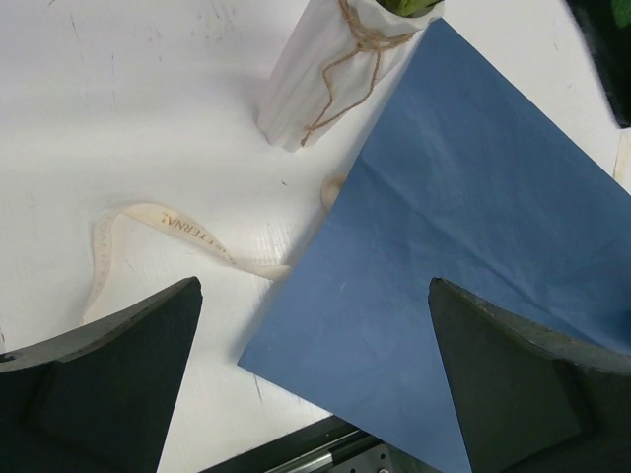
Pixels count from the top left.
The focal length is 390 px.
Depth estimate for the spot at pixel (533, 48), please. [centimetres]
approx. 60.2 centimetres
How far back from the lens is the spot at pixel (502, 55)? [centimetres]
approx. 57.7 centimetres
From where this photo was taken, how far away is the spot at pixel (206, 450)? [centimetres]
approx. 39.1 centimetres
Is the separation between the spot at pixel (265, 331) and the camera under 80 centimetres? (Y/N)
Y
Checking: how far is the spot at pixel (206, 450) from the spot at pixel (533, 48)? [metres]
approx. 0.720 metres
